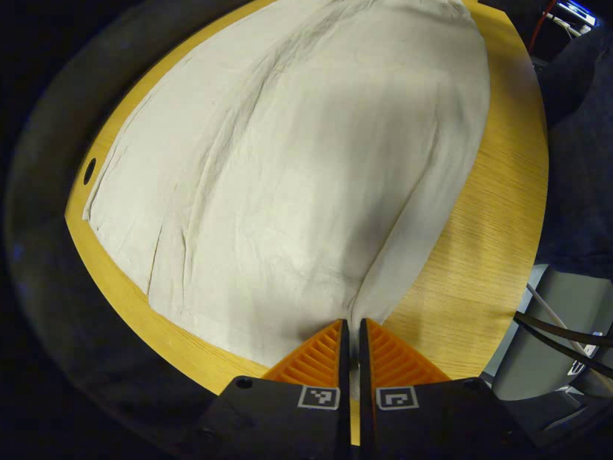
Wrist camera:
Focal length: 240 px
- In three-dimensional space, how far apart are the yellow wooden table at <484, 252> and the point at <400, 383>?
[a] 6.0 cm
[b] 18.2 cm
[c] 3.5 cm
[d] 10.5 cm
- [d] 10.5 cm
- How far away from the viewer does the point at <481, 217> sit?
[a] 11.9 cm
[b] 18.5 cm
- [a] 11.9 cm
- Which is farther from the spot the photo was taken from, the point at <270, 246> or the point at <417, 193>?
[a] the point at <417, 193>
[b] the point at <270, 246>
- [b] the point at <270, 246>
